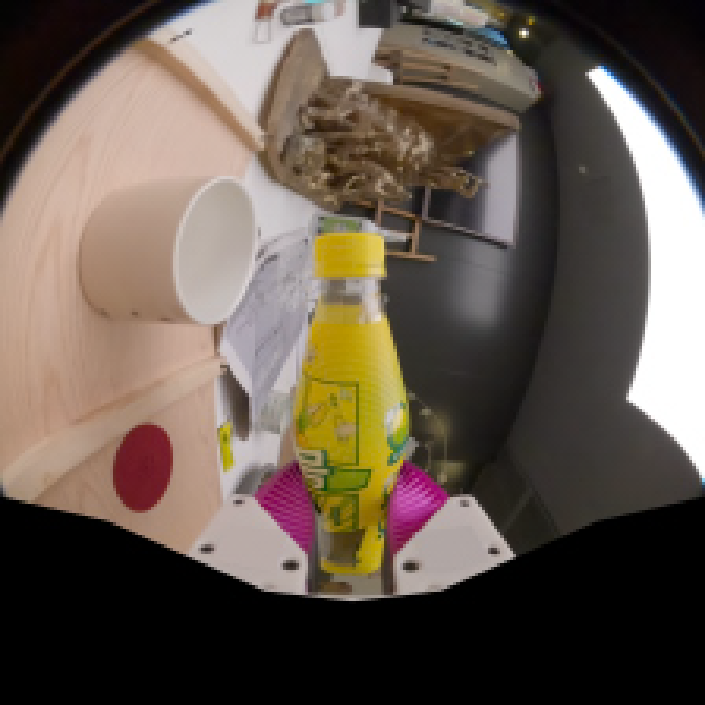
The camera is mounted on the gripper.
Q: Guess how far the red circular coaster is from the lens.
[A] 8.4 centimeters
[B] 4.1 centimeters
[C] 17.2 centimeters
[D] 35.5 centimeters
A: [C]
